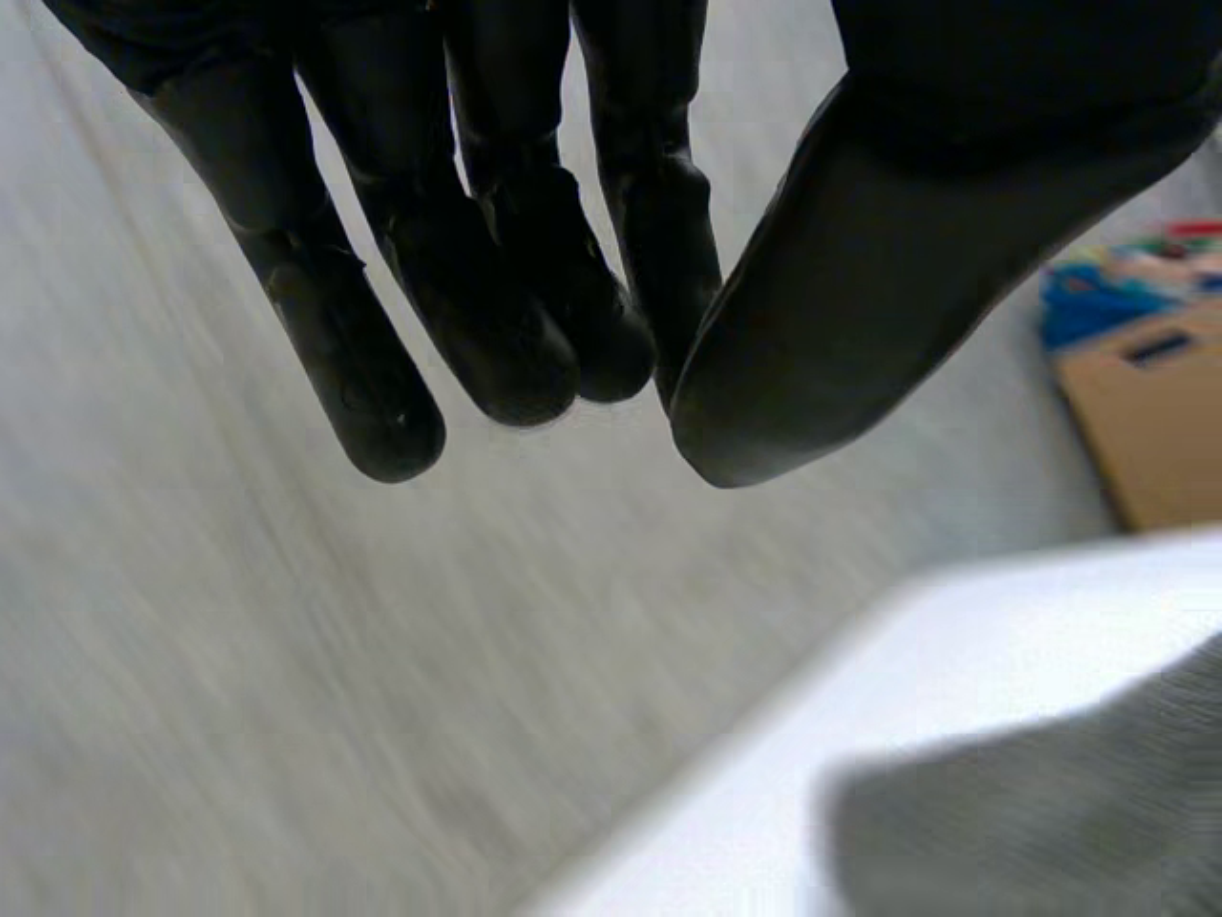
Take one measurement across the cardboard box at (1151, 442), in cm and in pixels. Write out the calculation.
Physical size ≈ 31.6 cm
Opposite edges: (1137, 321), (1161, 528)
Size in the image = √((1161 − 1137)² + (528 − 321)²) = 208 px
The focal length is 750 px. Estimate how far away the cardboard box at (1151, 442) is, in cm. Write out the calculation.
Depth = focal length × physical size ÷ size in the image = 750 × 31.6 ÷ 208 = 113.9 cm
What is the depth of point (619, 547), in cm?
72.0
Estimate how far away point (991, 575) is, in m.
0.84
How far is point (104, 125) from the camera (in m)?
0.57
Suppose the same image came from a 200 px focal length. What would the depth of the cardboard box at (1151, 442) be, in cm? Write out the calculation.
Depth = focal length × physical size ÷ size in the image = 200 × 31.6 ÷ 208 = 30.4 cm
